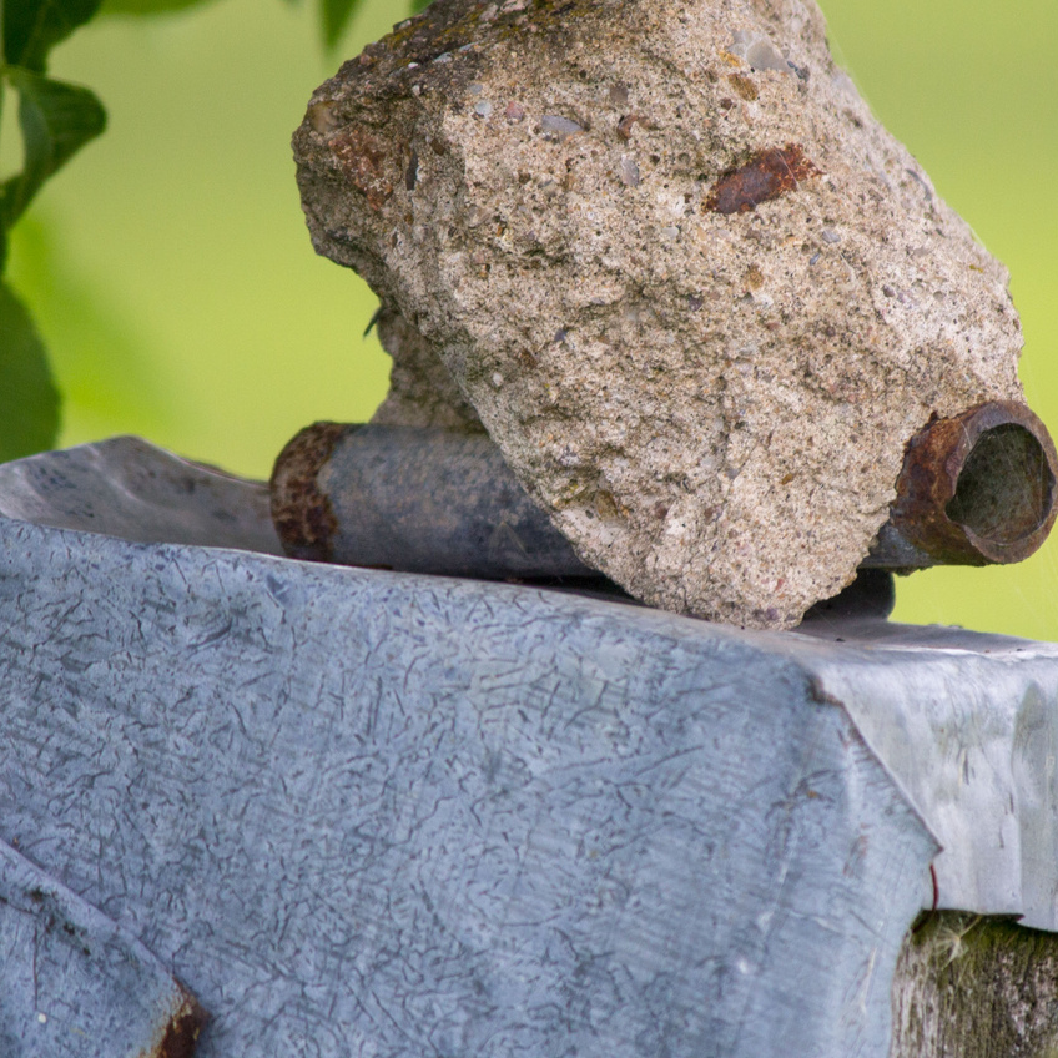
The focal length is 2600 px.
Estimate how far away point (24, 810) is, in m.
0.503
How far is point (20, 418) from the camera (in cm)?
63.0
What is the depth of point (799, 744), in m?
0.453
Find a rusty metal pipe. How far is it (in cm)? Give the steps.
Location: (513, 533)
Edge pixels: (270, 505), (1056, 494)
Size in the image = √((1056 - 270)² + (505 - 494)²) = 786 px
Real size ≈ 16.1 cm
Distance from the camera = focal length × real size / size in the image = 2600 × 16.1 / 786 = 53.3 cm
